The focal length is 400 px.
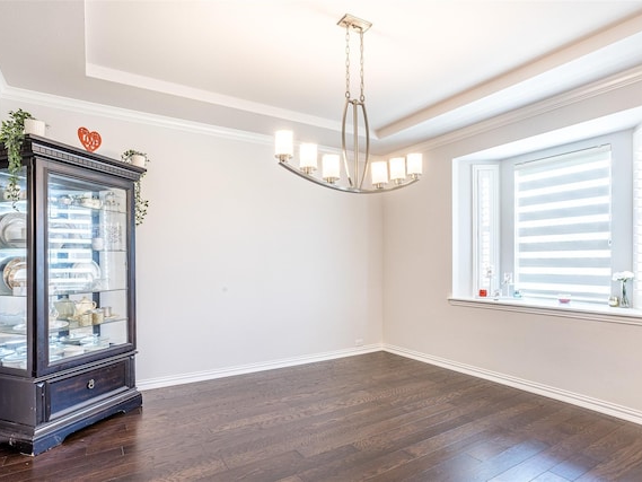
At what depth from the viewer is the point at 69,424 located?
106 inches

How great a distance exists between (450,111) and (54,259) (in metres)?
3.62

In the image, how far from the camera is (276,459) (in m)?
2.50

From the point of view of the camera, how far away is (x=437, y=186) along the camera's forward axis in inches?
187

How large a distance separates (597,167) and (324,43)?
9.37 ft

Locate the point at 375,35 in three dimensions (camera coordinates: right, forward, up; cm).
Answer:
(38, 279, 144)

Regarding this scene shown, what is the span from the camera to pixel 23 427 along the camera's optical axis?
2541 mm

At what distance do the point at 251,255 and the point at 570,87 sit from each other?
337 centimetres

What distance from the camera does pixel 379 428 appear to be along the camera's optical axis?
296cm

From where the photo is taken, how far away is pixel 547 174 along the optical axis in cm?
423

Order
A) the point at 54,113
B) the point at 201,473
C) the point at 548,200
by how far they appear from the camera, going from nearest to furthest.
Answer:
the point at 201,473
the point at 54,113
the point at 548,200

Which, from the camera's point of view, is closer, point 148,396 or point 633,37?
point 633,37

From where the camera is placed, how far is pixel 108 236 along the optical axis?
10.9 ft

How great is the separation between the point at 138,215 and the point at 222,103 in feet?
4.32

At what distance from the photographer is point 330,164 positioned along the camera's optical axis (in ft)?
8.89

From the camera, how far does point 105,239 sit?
10.8 ft

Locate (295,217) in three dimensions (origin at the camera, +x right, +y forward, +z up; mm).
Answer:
(-316, 4766, 286)

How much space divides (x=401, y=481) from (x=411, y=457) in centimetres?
29

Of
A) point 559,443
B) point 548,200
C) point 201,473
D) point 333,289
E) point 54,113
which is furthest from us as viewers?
point 333,289

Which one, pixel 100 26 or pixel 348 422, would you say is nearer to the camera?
pixel 100 26

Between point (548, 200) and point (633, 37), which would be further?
point (548, 200)

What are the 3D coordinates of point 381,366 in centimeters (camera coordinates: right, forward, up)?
(70, 462, -145)

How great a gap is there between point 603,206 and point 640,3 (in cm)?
185
